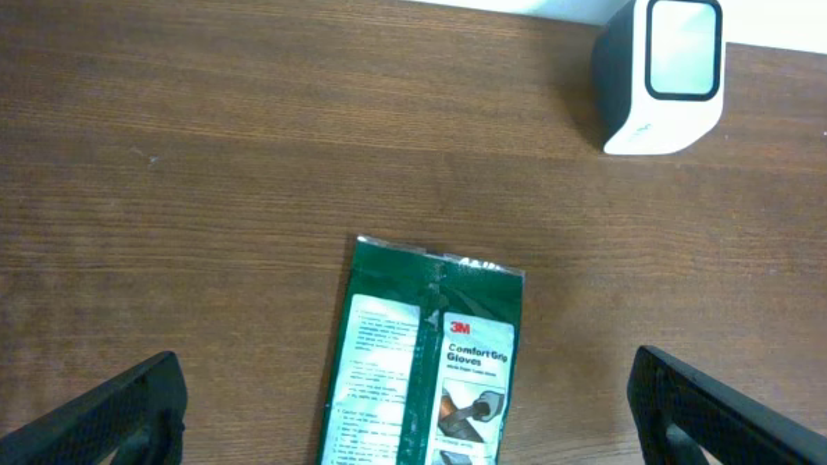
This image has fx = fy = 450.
- Does the packet at [426, 352] lie left or right of the jaws? Tell me briefly.
- For the packet at [426, 352], it's right.
- How far does the hand need to go straight ahead to be even with the packet at [426, 352]? Roughly is fine. Tell me briefly.
- Approx. 19 cm.
